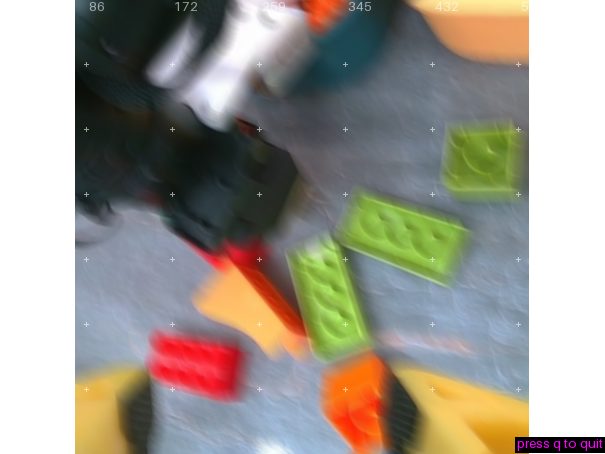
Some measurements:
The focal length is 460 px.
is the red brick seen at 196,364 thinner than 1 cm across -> No.
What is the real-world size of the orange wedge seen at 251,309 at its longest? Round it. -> Maybe 7 cm.
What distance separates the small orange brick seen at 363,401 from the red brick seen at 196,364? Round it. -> I'd say 12 cm.
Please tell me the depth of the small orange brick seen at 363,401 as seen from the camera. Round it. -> It's about 22 cm away.
